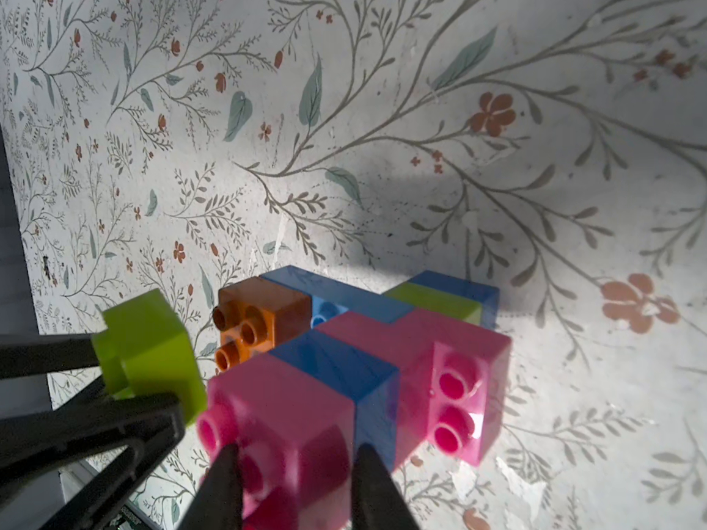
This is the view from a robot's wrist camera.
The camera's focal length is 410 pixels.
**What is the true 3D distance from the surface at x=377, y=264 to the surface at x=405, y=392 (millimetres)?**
93 millimeters

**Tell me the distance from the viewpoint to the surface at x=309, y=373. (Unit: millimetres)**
106 millimeters

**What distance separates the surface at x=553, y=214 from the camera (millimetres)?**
155 millimeters

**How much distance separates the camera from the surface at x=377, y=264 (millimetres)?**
202 millimeters

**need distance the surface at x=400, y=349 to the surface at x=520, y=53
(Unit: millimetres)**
107 millimeters

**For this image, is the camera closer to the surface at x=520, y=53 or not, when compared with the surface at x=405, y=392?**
no

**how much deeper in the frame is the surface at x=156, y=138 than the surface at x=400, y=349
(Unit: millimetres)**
175 millimeters

